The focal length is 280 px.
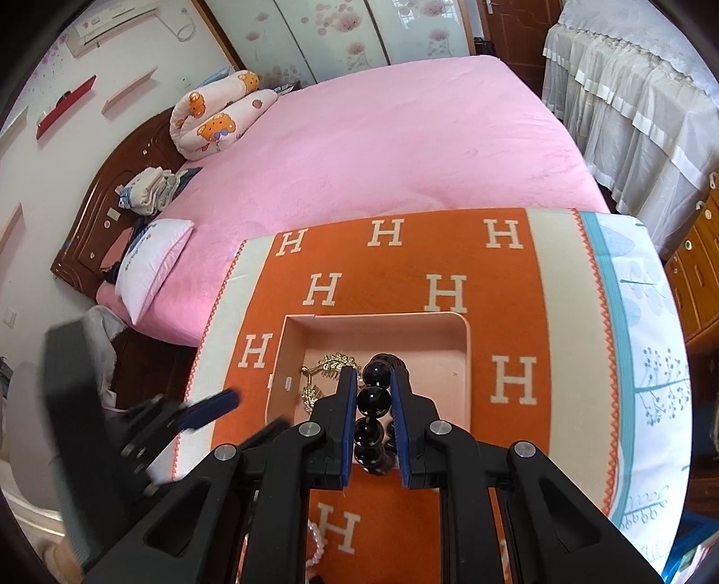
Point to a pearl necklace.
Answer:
(314,547)

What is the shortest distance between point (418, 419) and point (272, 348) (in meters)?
0.272

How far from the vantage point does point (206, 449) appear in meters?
0.279

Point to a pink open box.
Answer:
[467, 350]

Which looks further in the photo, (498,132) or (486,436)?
(498,132)

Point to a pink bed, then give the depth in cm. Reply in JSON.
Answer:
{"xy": [381, 134], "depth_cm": 74.0}

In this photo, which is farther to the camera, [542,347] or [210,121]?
[210,121]

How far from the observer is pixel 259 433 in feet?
0.510

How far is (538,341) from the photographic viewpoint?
0.232m

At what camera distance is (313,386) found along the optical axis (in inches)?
10.86

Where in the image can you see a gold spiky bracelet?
(331, 365)

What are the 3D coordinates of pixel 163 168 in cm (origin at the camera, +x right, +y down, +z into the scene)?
(-135.9, -91.2, 125.1)

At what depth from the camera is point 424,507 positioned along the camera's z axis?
0.636ft

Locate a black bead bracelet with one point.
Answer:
(372,399)

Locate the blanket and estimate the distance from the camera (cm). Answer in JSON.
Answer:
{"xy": [516, 278], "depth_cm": 26.9}

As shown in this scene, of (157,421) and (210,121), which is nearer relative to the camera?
(157,421)

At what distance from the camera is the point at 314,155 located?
0.795 meters

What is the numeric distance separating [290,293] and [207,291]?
0.425 meters

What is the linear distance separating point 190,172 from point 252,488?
172.9cm

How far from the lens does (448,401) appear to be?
0.233 metres

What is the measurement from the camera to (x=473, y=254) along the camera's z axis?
11.73 inches

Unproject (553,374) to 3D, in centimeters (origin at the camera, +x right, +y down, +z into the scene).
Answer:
(17.2, 6.3, 21.3)

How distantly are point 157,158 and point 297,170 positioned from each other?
1341mm
